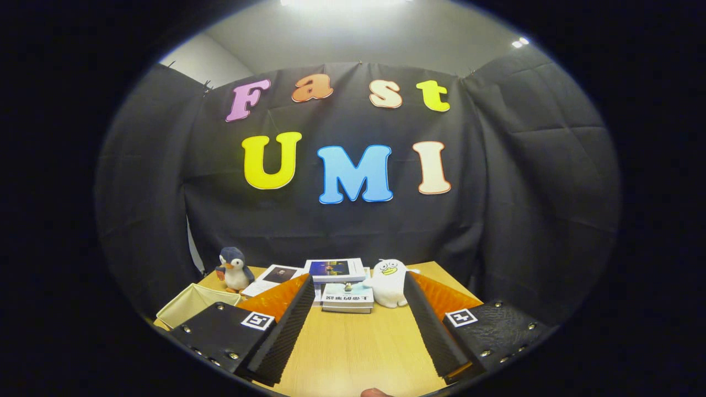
Question: Please tell me the depth of the yellow beak at pixel (389, 271) as seen from the camera. Use a full sentence.
Answer: Along the camera's viewing axis, the yellow beak at pixel (389, 271) is 56.2 cm out.

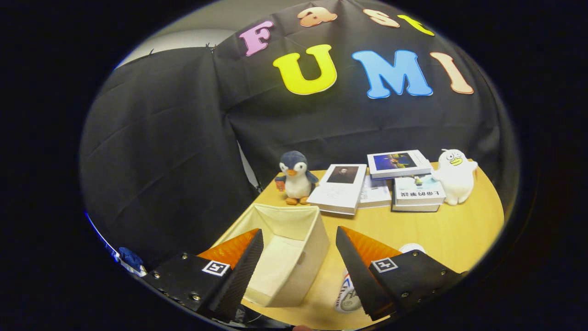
Question: Please tell me the depth of the spot at (329, 175) as seen from the camera. Use a full sentence.
Answer: Along the camera's viewing axis, the spot at (329, 175) is 61.0 cm out.

